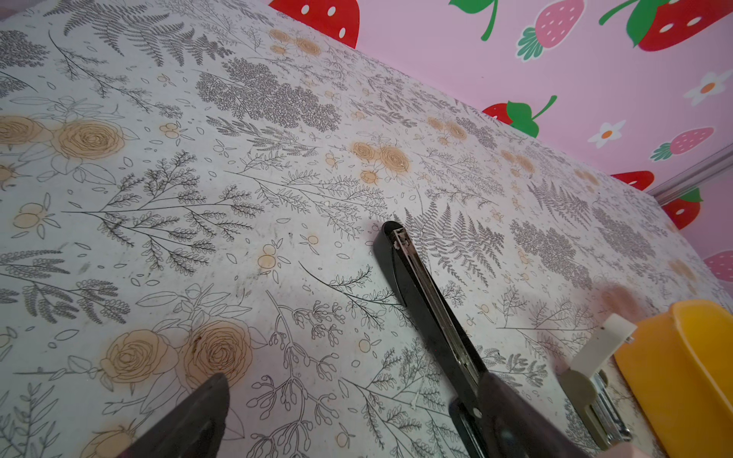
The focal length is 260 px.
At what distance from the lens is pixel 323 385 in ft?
0.553

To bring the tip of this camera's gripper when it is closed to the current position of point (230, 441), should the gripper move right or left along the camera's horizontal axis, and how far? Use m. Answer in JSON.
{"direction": "left", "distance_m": 0.067}

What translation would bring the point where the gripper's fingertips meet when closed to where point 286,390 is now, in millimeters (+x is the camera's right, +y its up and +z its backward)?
(-43, -37, -66)

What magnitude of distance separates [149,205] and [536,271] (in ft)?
1.298

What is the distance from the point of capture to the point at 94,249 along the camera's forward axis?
0.160 m

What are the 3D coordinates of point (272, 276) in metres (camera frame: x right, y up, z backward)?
(-0.063, -0.026, -0.192)

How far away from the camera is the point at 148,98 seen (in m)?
0.233

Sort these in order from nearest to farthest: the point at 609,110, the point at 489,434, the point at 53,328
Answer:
the point at 489,434
the point at 53,328
the point at 609,110

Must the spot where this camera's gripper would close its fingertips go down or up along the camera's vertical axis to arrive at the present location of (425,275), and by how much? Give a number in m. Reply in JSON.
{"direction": "up", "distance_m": 0.023}

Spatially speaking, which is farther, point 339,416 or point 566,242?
point 566,242

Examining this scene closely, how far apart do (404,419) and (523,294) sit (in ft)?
0.645

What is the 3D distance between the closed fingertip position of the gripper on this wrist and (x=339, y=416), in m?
0.088

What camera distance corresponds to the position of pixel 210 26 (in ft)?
1.060

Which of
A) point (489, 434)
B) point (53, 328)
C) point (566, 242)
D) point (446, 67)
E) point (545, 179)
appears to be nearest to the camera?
point (489, 434)

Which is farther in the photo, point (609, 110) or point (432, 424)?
point (609, 110)

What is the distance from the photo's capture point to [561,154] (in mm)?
551

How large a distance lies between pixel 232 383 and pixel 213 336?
3.0cm

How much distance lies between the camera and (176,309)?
0.160m

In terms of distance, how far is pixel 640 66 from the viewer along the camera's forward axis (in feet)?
1.539

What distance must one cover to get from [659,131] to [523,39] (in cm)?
39.5

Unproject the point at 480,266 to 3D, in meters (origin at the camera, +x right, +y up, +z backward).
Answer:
(0.136, -0.028, -0.280)

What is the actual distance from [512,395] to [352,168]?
0.802ft

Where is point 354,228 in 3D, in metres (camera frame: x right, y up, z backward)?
(-0.002, 0.010, -0.244)

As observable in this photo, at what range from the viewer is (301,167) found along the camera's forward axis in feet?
0.845

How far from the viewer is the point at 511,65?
18.87 inches

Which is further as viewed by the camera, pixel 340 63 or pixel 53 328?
pixel 340 63

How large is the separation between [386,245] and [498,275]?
0.491ft
